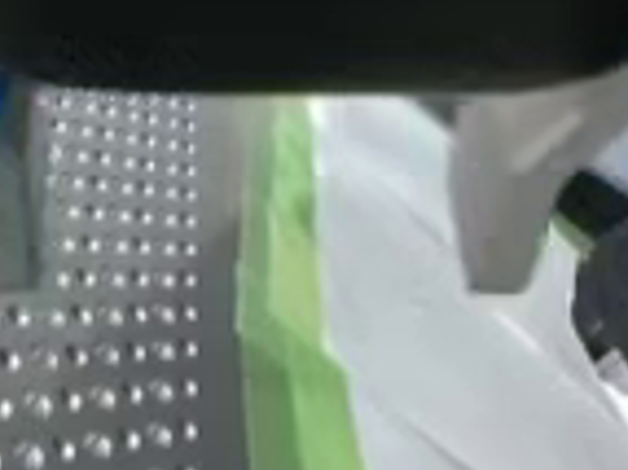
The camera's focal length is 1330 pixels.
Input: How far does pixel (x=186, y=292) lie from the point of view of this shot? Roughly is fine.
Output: 0.44 m.
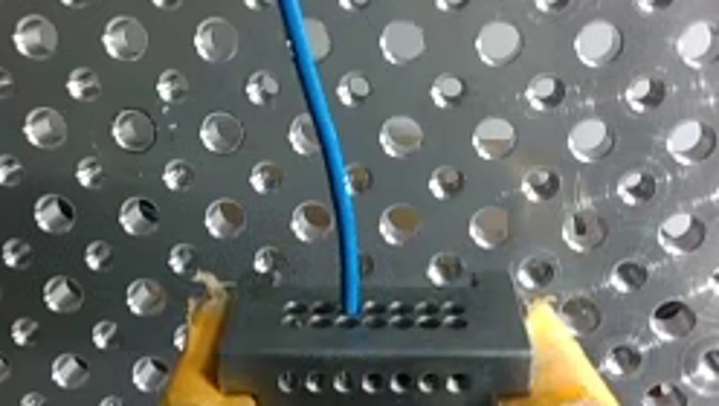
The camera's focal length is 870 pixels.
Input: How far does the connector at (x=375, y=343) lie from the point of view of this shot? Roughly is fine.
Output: 0.13 m.
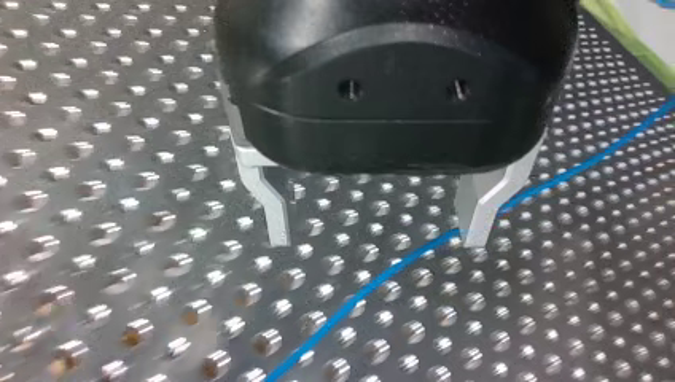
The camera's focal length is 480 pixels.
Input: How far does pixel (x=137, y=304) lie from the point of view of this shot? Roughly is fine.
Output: 0.17 m.
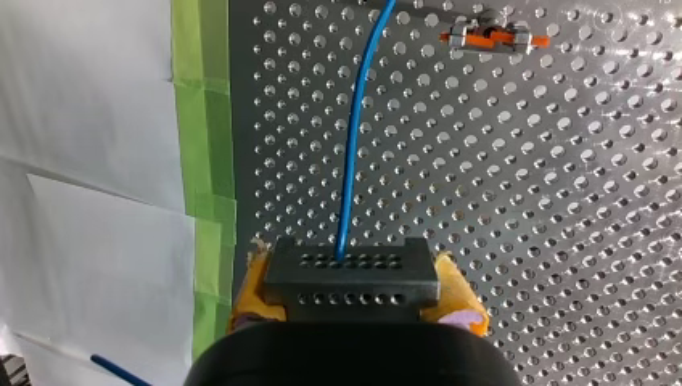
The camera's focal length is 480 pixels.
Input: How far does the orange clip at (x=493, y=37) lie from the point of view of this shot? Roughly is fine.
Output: 0.19 m.
